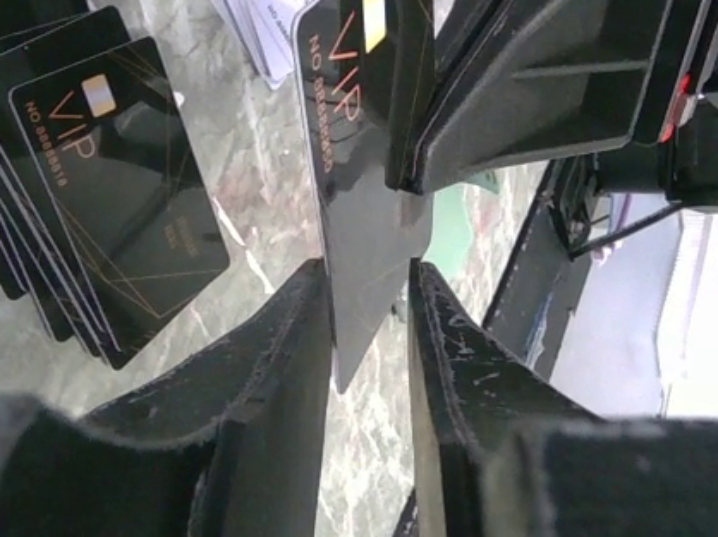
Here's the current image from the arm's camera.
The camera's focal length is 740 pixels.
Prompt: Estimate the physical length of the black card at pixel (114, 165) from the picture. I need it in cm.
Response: 8.6 centimetres

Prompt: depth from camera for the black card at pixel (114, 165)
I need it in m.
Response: 0.224 metres

